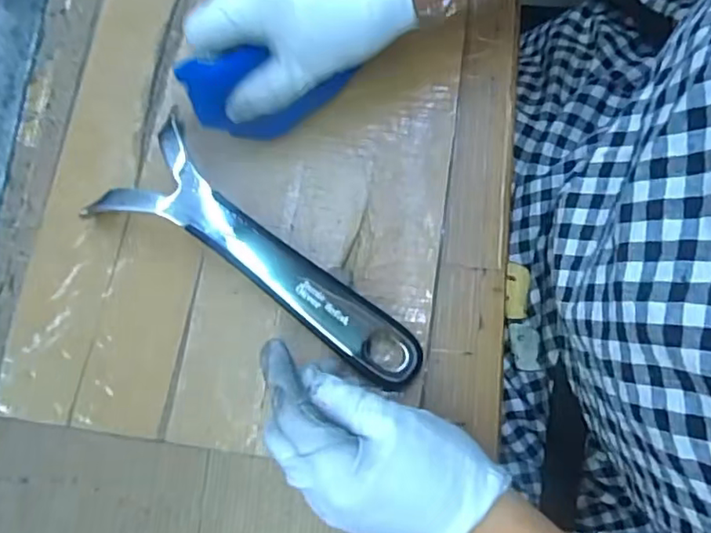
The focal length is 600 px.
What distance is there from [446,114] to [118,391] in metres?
0.259

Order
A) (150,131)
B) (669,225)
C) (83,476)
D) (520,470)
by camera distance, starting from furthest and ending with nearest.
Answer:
1. (520,470)
2. (150,131)
3. (83,476)
4. (669,225)

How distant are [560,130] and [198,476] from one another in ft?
1.038

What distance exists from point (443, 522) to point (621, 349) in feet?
0.370

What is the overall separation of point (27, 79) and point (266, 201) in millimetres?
181

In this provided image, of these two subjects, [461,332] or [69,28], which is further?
[69,28]

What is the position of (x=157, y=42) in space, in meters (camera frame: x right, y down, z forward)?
(-0.131, -0.148, 0.398)

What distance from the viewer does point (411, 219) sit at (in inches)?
14.31

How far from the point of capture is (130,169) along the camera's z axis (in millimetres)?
385

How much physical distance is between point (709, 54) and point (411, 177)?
183 millimetres

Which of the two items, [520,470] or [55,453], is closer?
[55,453]

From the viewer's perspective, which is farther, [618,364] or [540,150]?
[540,150]

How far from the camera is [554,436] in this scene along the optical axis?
408mm

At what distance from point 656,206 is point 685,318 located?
4.8cm

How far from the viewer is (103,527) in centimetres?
33.7

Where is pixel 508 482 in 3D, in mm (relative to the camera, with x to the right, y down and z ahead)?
(74, 105, 288)

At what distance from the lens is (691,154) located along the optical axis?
0.219 metres

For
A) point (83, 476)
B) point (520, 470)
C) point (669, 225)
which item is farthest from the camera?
point (520, 470)

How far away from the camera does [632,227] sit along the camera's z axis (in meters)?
0.238

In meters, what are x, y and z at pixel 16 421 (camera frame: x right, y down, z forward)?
(-0.195, 0.089, 0.348)

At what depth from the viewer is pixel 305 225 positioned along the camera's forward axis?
14.34 inches

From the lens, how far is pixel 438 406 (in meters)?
0.347

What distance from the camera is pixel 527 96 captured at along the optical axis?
0.434 m
